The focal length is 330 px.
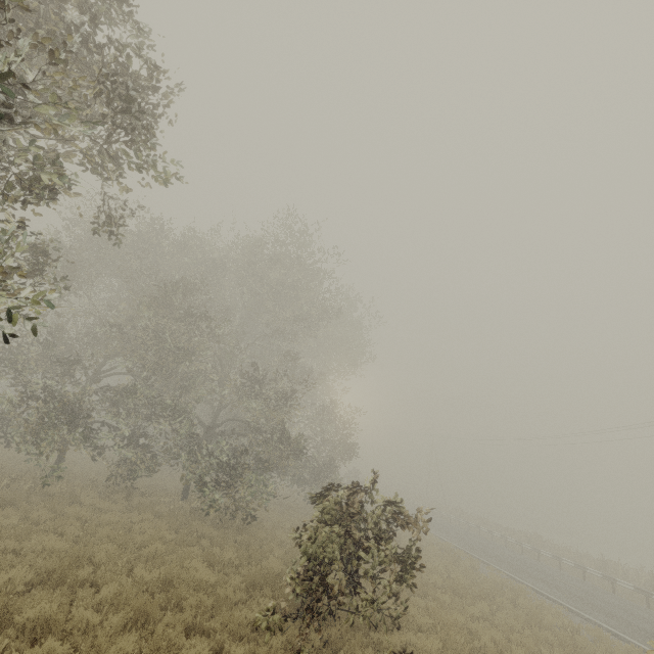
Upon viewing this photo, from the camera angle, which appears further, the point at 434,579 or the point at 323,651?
the point at 434,579

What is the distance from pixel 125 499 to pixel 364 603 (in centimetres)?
1262

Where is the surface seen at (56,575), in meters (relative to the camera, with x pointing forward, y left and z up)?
(7.15, 5.91, -5.44)

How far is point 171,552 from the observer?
10305 millimetres

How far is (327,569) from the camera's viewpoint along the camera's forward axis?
282 inches

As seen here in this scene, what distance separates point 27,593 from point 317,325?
54.1ft

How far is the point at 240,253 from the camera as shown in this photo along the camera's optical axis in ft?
61.3

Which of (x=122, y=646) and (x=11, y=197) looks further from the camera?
(x=122, y=646)

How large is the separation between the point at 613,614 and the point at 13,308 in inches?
925

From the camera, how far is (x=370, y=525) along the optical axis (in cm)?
853

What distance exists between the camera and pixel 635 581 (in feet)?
74.4

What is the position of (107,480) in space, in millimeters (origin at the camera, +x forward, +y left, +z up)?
(15570, 10437, -7323)

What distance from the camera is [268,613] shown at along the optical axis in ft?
24.6

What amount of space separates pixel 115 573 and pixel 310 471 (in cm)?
1779

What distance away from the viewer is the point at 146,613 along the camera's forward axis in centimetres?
663

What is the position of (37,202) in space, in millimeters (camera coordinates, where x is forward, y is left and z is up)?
(4598, 4073, 1746)

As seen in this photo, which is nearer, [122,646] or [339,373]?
[122,646]

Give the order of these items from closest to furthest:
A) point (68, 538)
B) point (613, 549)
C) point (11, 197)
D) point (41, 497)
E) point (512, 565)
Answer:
point (11, 197) < point (68, 538) < point (41, 497) < point (512, 565) < point (613, 549)

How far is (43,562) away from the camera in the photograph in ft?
25.3

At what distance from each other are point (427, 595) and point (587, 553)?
26.5 metres

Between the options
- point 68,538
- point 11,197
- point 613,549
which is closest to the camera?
point 11,197

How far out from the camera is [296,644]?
657 cm
